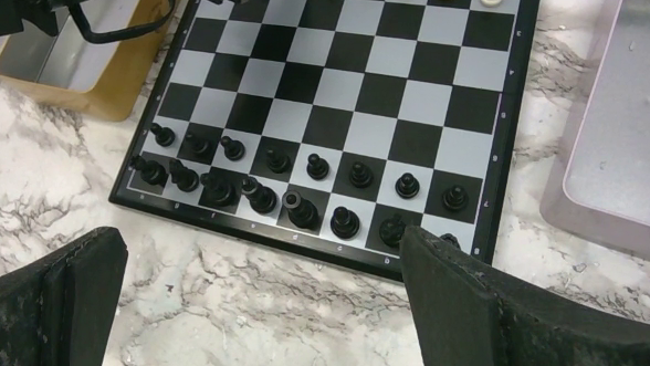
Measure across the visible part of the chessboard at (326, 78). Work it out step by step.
Actual span ≈ 27.8 cm
Opposite edges: (169, 49), (517, 114)
Span in pixels = √((517 − 169)² + (114 − 49)²) = 354 px
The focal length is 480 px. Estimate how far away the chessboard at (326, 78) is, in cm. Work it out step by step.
Distance = focal length × actual span ÷ span in pixels = 480 × 27.8 ÷ 354 = 37.7 cm
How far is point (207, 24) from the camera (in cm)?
41.3
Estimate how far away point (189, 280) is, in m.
0.36
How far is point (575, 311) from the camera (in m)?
0.08
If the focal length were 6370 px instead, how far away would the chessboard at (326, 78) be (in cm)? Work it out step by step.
Distance = focal length × actual span ÷ span in pixels = 6370 × 27.8 ÷ 354 = 500.2 cm
